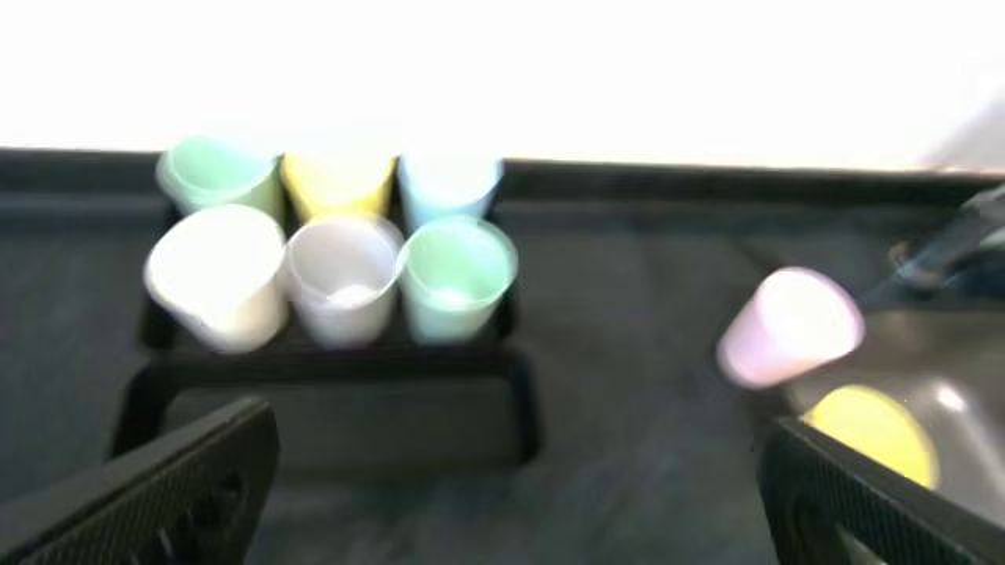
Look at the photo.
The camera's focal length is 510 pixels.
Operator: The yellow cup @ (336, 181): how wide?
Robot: roughly 75 mm
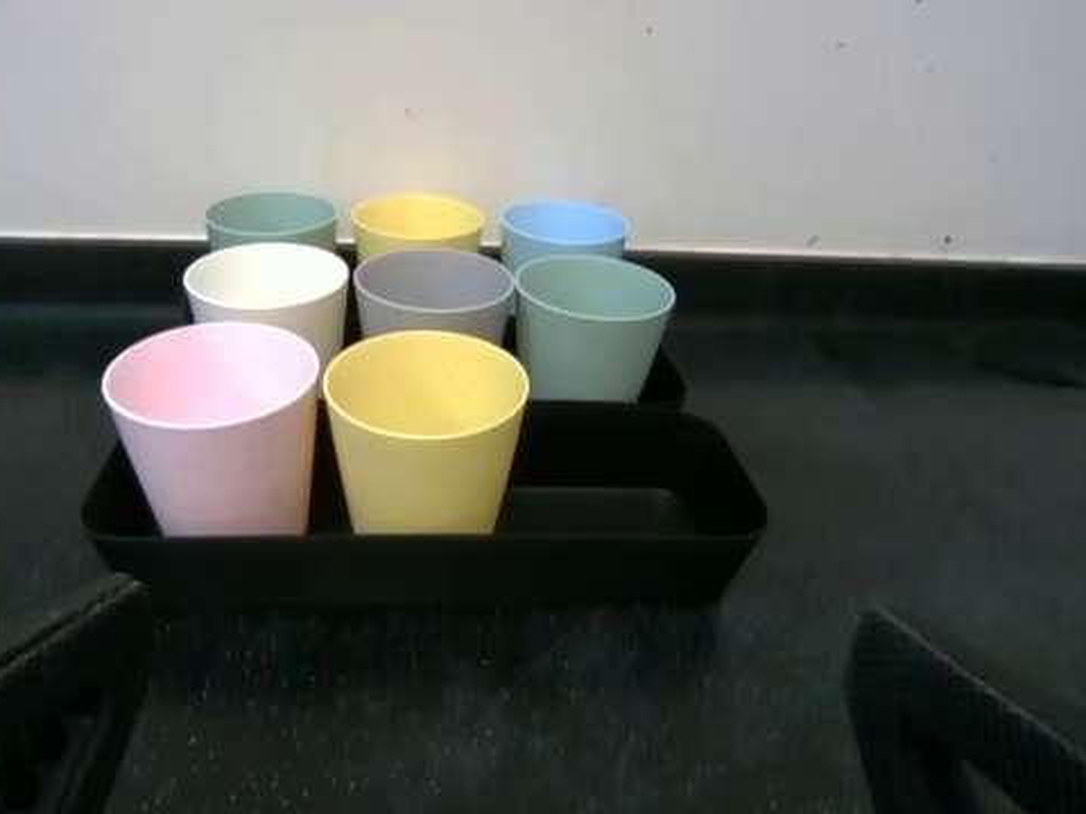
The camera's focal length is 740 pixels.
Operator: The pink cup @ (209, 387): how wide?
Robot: roughly 64 mm
